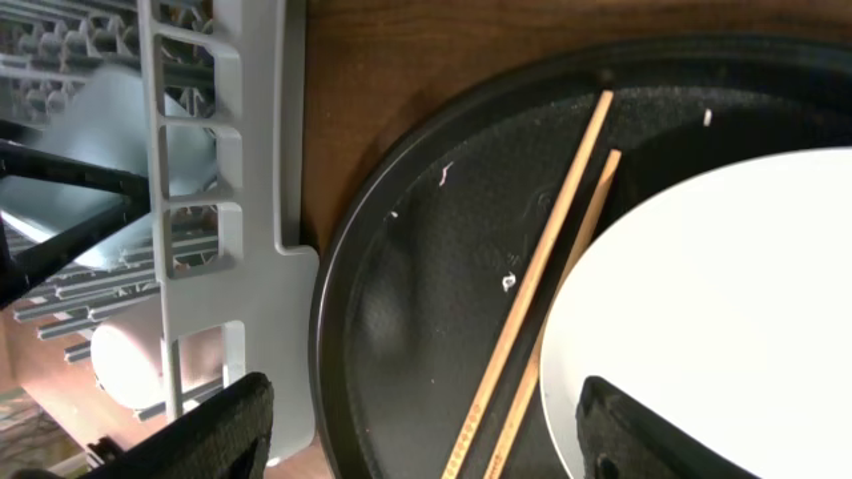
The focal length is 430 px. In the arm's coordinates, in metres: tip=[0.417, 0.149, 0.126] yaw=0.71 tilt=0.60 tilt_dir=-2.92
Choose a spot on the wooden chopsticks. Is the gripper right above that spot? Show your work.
Wooden chopsticks: at (529, 290)
Going straight down, the gripper lands at: (556, 284)
Gap right in the picture ≈ -0.018 m
Gap up in the picture ≈ -0.010 m
Picture right, in the arm's axes = (cos(yaw), sin(yaw)) = (cos(0.71), sin(0.71)) = (0.758, 0.652)
Picture up, in the arm's axes = (-sin(yaw), cos(yaw)) = (-0.652, 0.758)
Move = gap right × picture right + gap up × picture up = -0.018 × (0.758, 0.652) + (-0.010) × (-0.652, 0.758) = (-0.007, -0.019) m
Goal = tip + move = (0.417, 0.149) + (-0.007, -0.019) = (0.410, 0.130) m
Length of the move = √((-0.007)² + (-0.019)²) = 0.02025 m
Lined up (within 0.02 m)? 0.02025 ≥ 0.02, so no
